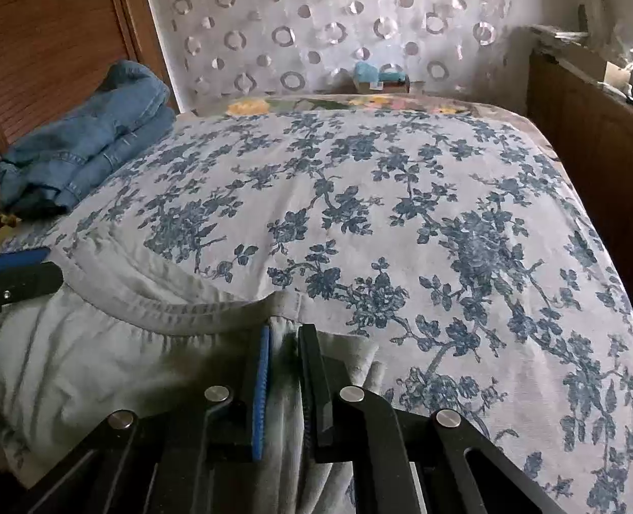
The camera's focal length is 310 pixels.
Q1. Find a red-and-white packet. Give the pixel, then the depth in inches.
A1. not in this picture

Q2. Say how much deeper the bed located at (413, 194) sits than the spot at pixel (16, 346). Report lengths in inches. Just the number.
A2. 4.8

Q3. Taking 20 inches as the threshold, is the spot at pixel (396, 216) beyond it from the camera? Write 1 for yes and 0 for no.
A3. 0

